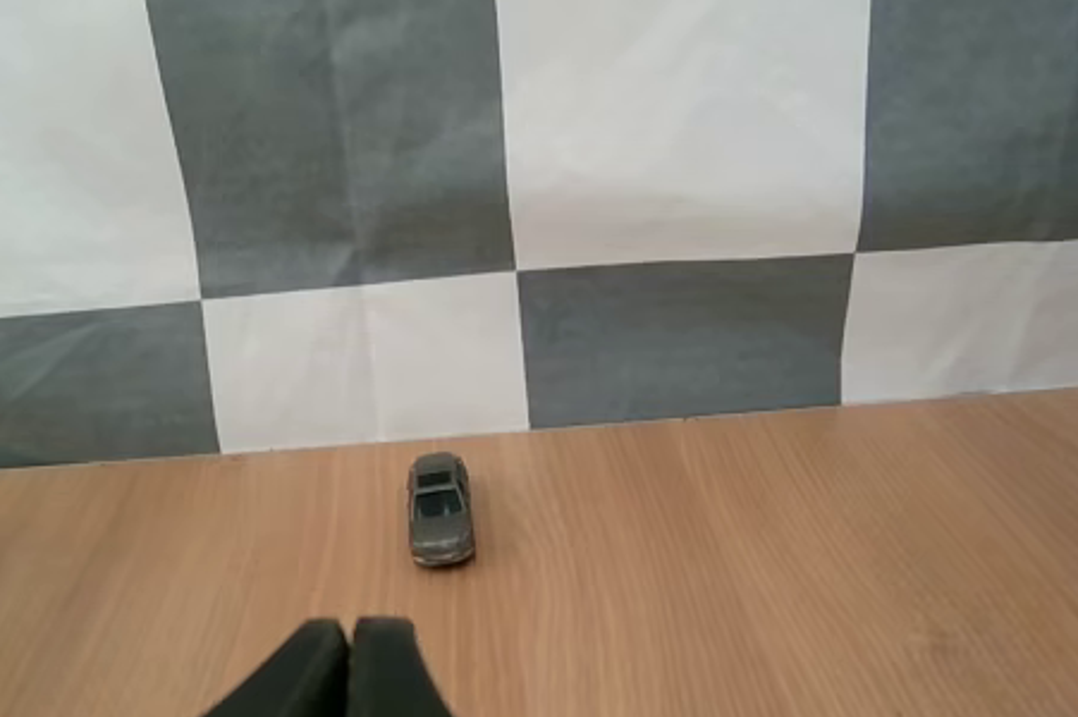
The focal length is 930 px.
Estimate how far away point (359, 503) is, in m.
0.419
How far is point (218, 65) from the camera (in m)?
0.419
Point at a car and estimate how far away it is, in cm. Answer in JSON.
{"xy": [438, 476], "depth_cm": 39.0}
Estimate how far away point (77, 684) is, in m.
0.330
